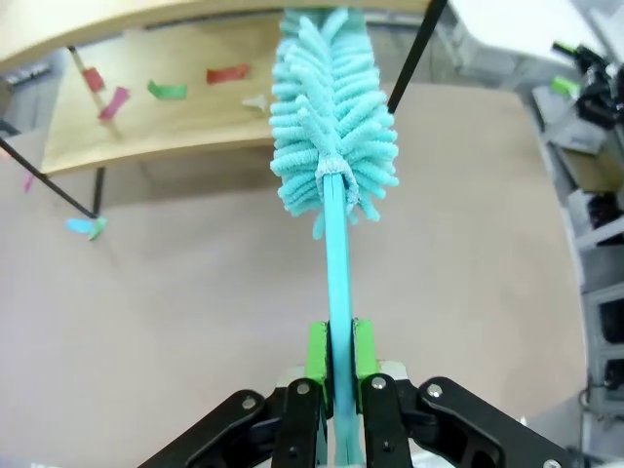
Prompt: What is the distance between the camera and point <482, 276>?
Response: 50.4 cm

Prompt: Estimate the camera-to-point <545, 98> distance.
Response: 162.3 cm

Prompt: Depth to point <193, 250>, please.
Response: 47.5 cm

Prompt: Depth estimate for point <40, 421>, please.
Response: 37.4 cm

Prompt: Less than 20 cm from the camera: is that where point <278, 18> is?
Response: no

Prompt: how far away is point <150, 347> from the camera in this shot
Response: 43.2 cm

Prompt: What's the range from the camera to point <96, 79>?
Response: 35.5 cm

